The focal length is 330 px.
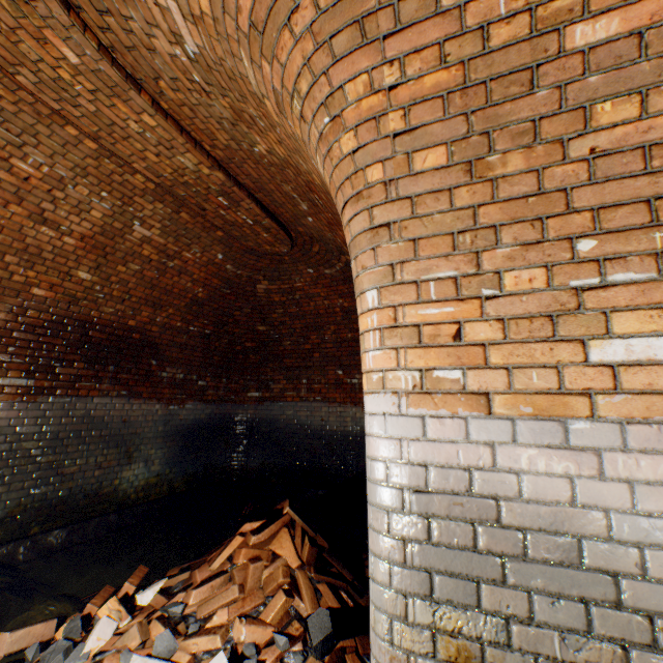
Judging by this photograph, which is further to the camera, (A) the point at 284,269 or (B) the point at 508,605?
(A) the point at 284,269

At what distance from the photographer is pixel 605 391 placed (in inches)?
43.9

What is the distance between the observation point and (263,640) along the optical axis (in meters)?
2.20

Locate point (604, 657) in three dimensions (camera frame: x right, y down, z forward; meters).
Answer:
(0.82, 0.98, 1.00)

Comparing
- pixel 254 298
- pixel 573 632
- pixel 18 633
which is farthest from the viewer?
pixel 254 298

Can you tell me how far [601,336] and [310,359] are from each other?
6.07 metres

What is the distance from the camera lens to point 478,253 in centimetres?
132

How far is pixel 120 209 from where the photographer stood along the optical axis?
4086 mm

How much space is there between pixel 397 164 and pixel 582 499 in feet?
4.72

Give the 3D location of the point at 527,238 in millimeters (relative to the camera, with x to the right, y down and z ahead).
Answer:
(747, -353, 1261)

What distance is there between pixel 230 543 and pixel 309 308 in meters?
4.49

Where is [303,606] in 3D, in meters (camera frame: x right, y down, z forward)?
(-0.20, 1.97, 2.38)

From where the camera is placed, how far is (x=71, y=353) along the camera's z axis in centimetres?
450

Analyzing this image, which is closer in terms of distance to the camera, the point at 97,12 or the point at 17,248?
the point at 97,12

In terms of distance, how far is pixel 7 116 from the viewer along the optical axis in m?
2.90

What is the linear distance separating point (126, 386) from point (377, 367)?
5.15 metres

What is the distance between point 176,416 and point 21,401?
7.84ft

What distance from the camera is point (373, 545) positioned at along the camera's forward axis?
1362 millimetres

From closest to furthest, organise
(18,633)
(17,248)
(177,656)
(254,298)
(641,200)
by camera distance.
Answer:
(641,200) < (177,656) < (18,633) < (17,248) < (254,298)

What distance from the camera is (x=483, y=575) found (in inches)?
45.4

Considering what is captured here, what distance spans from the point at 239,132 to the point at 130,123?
1002 millimetres

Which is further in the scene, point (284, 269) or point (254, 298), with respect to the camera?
point (254, 298)

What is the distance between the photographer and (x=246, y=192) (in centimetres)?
399
